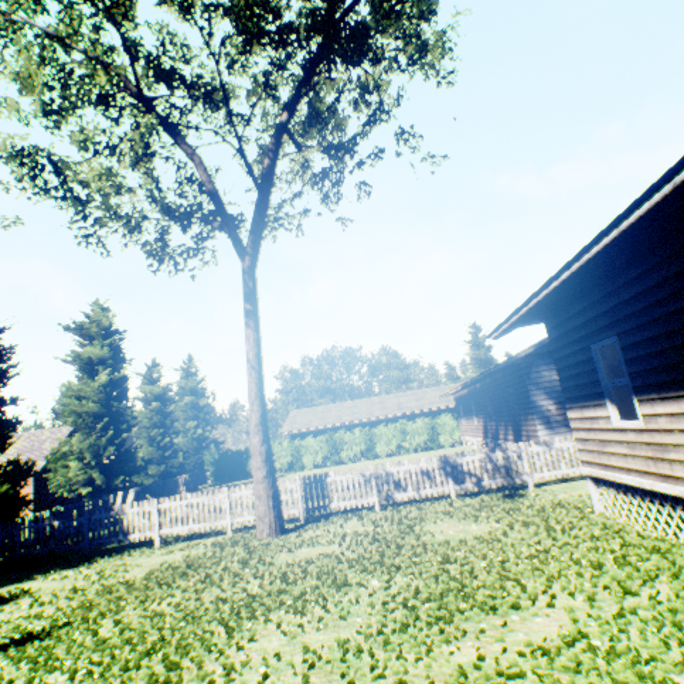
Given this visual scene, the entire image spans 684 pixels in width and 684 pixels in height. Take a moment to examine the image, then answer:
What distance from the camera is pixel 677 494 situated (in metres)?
6.84

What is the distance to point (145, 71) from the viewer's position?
48.5ft

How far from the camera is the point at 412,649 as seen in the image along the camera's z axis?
544cm

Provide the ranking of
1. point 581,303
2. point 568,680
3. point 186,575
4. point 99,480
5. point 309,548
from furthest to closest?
point 99,480
point 309,548
point 186,575
point 581,303
point 568,680

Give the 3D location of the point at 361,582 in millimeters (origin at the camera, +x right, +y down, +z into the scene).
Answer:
(344, 4109, 7921)

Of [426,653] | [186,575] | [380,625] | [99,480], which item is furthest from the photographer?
[99,480]

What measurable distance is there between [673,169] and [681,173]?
0.09 m

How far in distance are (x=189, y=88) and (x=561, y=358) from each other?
48.9 feet

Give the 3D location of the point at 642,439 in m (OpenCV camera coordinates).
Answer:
(5.10, 1.65, 7.70)

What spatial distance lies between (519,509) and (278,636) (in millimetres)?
7441

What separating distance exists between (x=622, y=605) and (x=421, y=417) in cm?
3833

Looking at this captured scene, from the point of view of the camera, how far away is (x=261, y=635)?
6578 millimetres

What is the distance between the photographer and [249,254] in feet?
48.6

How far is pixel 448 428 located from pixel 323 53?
31.9 meters

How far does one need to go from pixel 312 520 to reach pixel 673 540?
1011 cm

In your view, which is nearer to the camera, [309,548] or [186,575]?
[186,575]

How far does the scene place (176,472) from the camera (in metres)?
36.4

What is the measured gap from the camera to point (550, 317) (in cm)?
1053

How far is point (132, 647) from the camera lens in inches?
262

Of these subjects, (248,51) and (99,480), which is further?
(99,480)

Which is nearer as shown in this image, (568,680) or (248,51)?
(568,680)

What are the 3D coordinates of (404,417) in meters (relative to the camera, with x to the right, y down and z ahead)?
(5.98, 7.13, 43.57)

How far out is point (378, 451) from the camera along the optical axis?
3978 centimetres
